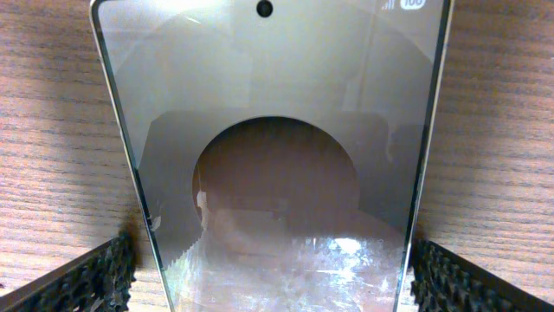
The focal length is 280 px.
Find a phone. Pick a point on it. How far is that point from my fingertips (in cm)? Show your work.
Where the fingertips would meet: at (276, 256), depth ≈ 9.5 cm
Phone: at (273, 92), depth ≈ 7.2 cm
Forward = object depth − fingertip depth = 7.2 − 9.5 = -2.3 cm
Right of the fingertips ≈ 0.0 cm
Down from the fingertips ≈ -5.0 cm
Distance = √(forward² + right² + down²) = √((-2.3)² + 0.0² + (-5.0)²) = 5.5 cm
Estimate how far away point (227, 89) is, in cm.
7.2
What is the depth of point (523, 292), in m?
0.061
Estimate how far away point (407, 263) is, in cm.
9.4
